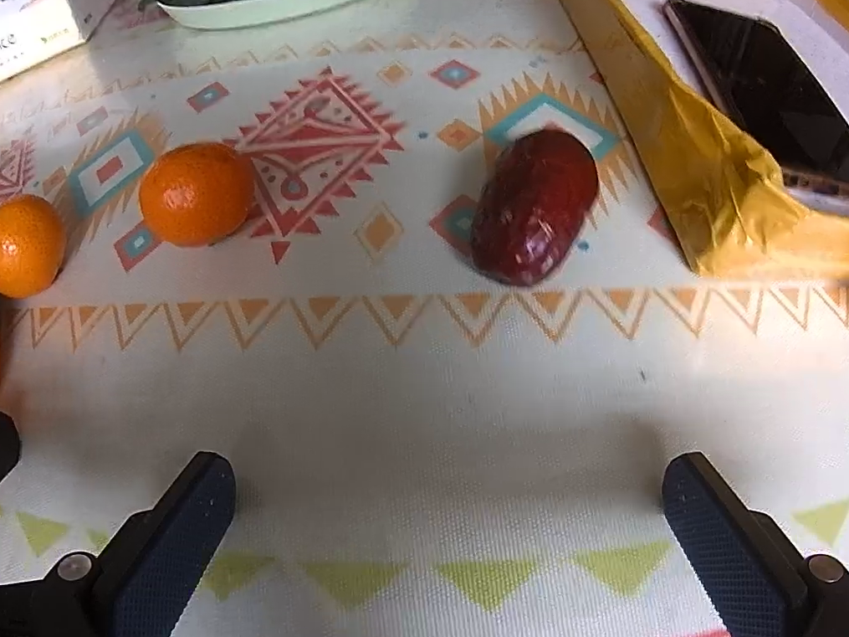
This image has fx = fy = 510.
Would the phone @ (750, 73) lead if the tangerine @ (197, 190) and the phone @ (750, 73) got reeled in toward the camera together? no
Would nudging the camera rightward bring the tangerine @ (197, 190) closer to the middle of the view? no
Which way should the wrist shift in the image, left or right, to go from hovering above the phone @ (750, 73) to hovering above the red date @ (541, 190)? left
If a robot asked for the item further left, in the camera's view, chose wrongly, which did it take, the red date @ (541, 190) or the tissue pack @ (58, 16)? the red date
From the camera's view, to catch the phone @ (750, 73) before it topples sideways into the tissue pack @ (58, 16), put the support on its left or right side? left
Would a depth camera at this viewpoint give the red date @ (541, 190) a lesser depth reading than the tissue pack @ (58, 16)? yes
